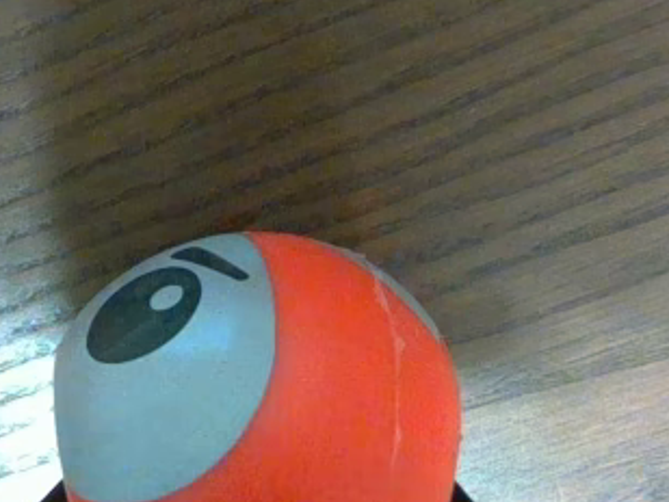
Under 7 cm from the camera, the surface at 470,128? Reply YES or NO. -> NO
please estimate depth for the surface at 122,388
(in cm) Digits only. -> 6.3
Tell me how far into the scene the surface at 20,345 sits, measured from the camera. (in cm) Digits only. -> 10.8
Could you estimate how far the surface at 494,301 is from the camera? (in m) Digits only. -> 0.114
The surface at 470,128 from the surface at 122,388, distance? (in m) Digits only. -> 0.065
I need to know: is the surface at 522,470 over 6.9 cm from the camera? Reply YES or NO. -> YES
